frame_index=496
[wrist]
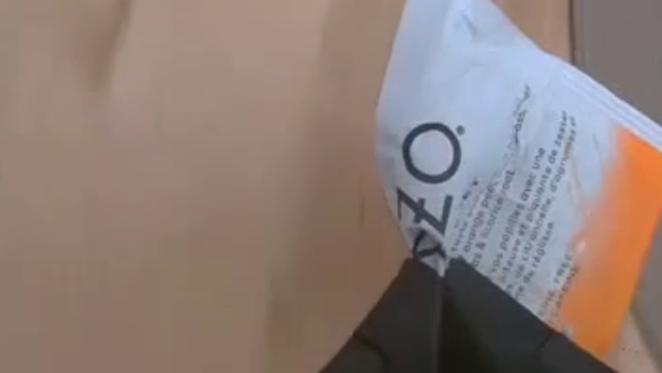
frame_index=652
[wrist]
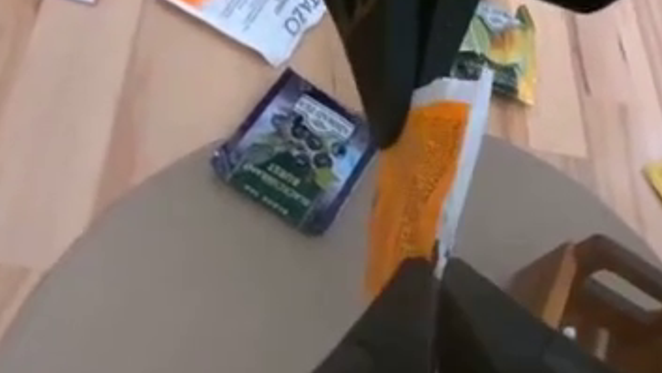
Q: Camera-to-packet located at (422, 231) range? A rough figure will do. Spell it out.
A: Five inches.
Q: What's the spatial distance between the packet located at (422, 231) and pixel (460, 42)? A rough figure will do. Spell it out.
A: Two inches.
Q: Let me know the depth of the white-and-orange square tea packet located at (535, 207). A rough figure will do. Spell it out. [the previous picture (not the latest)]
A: Four inches.
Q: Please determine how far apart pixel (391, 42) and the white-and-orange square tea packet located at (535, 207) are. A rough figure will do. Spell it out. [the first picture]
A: Three inches.
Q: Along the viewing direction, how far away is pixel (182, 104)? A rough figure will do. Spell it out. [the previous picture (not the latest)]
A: Six inches.
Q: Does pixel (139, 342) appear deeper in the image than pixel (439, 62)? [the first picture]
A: Yes.
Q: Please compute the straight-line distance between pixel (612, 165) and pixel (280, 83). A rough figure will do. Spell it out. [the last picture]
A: Eight inches.
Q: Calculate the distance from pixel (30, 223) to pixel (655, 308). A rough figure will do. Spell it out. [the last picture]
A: Twelve inches.
